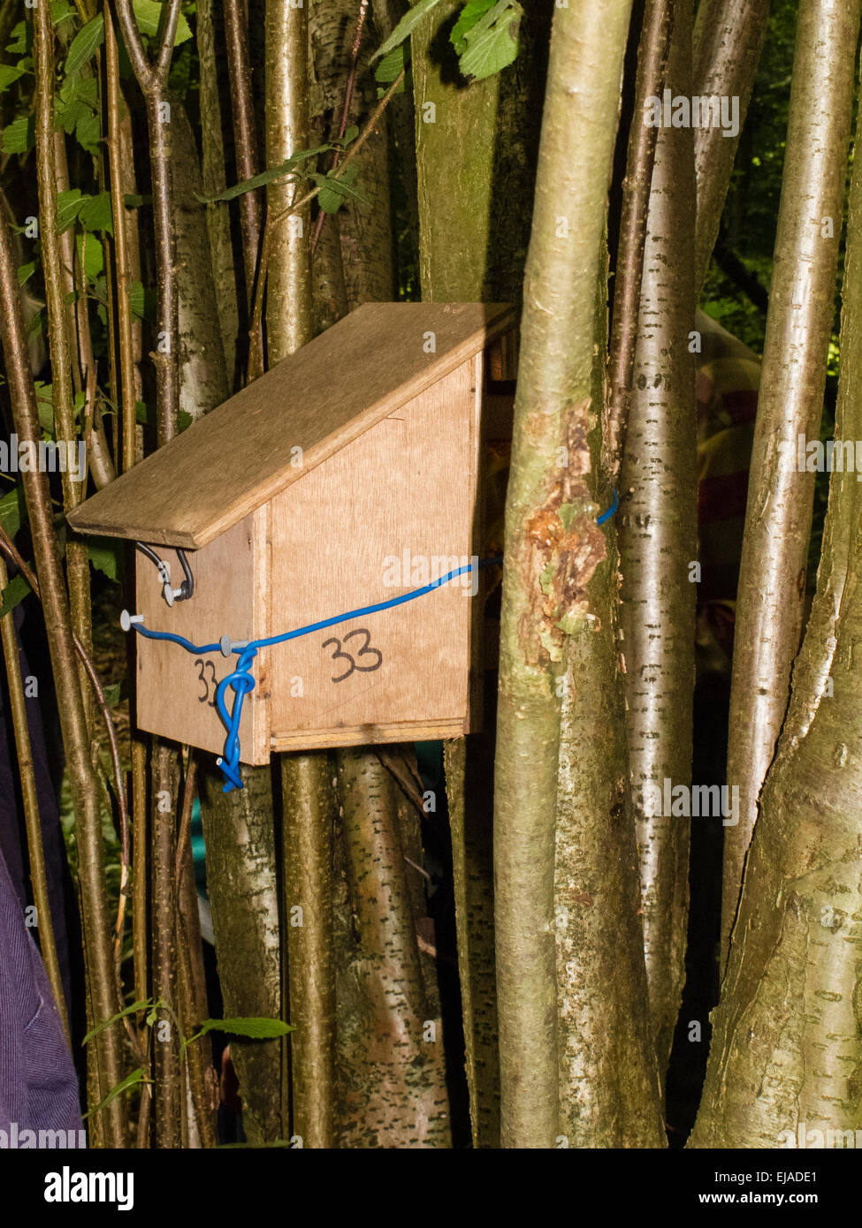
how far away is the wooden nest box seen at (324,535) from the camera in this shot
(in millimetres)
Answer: 811 millimetres
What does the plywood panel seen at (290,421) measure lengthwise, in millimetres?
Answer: 251 millimetres
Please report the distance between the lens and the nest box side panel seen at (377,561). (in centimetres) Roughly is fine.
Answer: 83 centimetres
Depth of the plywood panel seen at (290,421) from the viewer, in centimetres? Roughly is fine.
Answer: 83 centimetres
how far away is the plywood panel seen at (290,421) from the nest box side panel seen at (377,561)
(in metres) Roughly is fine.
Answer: 0.09 metres
